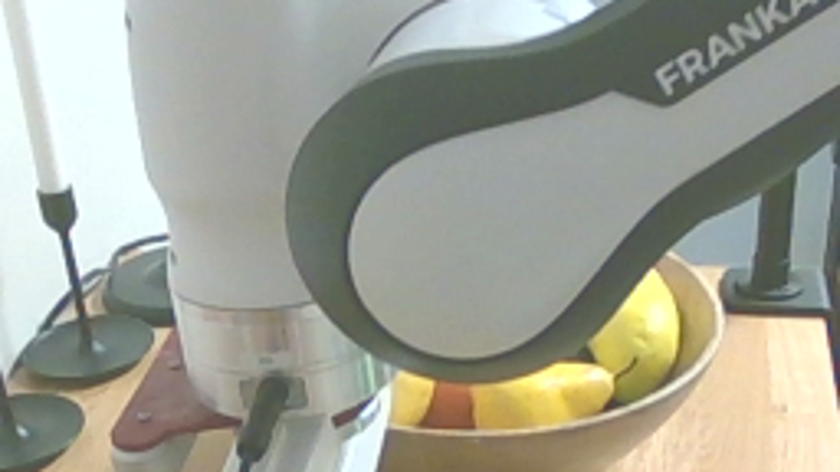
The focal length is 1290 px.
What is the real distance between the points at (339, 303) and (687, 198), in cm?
10.1
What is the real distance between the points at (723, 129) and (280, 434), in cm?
20.8
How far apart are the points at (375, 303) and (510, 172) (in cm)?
5.3
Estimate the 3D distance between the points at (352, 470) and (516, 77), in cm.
23.7
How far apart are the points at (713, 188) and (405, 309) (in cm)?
8.9
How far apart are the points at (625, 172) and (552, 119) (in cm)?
2.4
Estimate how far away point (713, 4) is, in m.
0.325
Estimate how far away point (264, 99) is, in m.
0.428
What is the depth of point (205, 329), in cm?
47.7
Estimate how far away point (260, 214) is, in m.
0.447
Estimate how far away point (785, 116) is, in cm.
33.7
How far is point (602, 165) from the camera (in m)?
0.341
